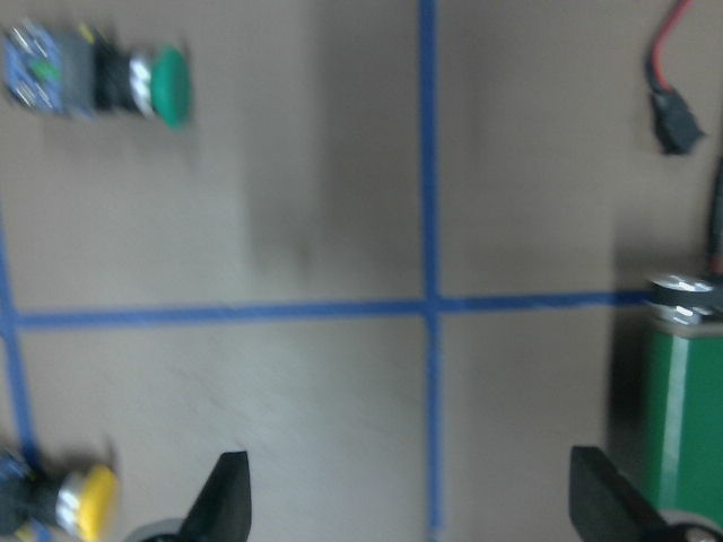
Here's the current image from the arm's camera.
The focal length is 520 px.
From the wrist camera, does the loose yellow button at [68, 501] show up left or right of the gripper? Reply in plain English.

Relative to the gripper, the loose yellow button at [68, 501] is on the left.

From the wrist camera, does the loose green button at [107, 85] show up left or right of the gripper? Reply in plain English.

Relative to the gripper, the loose green button at [107, 85] is on the left.

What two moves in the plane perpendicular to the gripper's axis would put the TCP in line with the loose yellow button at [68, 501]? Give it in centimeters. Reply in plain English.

The sideways and vertical offset from the gripper's axis to the loose yellow button at [68, 501] is 17.3cm to the left and 7.9cm down.

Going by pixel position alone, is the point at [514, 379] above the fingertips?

Yes.

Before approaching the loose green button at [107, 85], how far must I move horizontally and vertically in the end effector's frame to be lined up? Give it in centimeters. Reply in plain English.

The alignment correction needed for the loose green button at [107, 85] in the gripper's frame is 13.5cm to the left and 13.6cm up.

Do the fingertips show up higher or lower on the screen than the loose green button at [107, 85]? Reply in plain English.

In the shot, the fingertips appear lower than the loose green button at [107, 85].

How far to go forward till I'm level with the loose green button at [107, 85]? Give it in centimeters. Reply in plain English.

The along-axis distance from the fingertips to the loose green button at [107, 85] works out to 10.3cm.

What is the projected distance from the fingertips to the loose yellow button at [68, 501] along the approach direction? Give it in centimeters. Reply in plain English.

The approach depth from the fingertips to the loose yellow button at [68, 501] is about 11.2cm.

